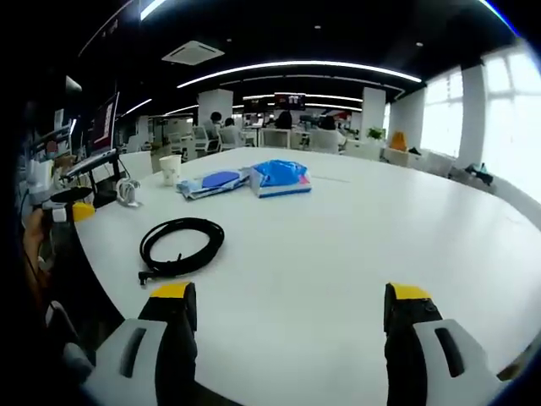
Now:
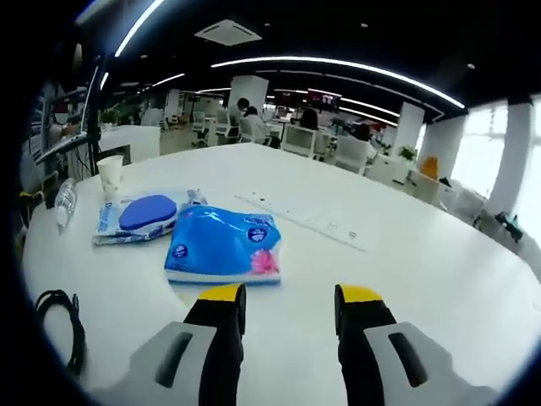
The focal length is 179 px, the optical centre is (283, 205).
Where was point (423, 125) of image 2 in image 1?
[387, 105]
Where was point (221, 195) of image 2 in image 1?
hidden
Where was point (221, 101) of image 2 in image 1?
[189, 119]
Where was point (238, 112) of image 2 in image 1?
[213, 125]
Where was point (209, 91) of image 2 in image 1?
[176, 112]
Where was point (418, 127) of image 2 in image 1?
[383, 107]
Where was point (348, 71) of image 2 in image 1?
[307, 69]
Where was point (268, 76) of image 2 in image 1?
[232, 87]
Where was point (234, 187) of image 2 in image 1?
hidden
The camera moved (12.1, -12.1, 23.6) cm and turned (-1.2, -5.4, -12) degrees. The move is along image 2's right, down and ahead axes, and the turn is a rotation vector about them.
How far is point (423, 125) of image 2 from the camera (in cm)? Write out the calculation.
Match in image 1: (387, 105)
Lens distortion: too large to triangulate
Depth by eye: about 328.2 cm
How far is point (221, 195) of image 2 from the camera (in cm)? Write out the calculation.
Match in image 1: hidden, so can't triangulate
Depth by eye: about 37.6 cm
